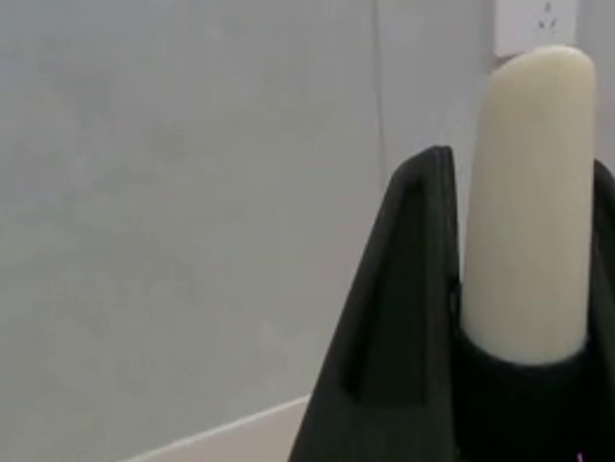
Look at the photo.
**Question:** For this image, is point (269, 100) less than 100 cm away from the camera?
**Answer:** yes

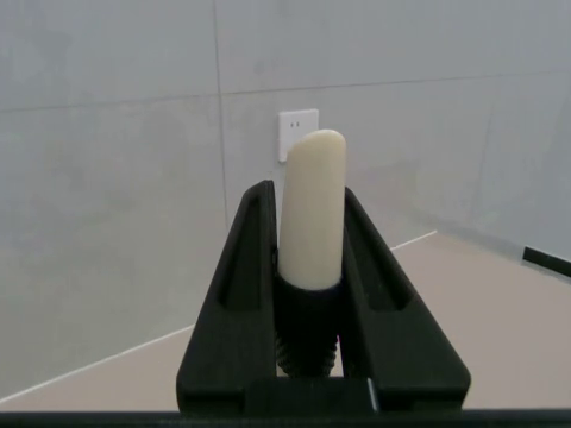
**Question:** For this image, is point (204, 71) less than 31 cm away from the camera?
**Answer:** no

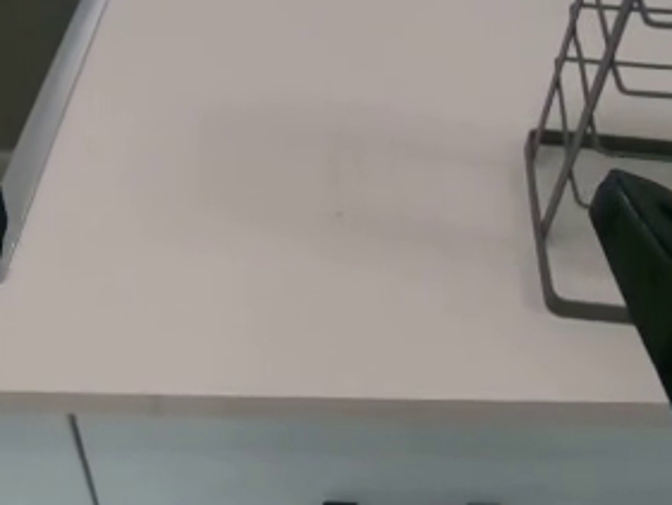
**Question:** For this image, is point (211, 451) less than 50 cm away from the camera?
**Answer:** yes

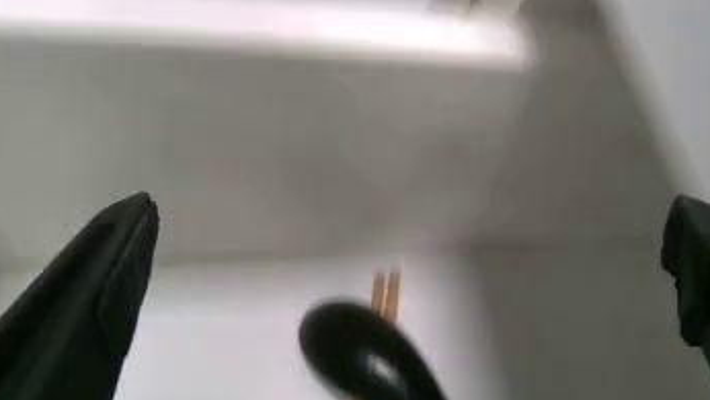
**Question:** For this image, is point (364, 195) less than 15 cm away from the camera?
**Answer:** no

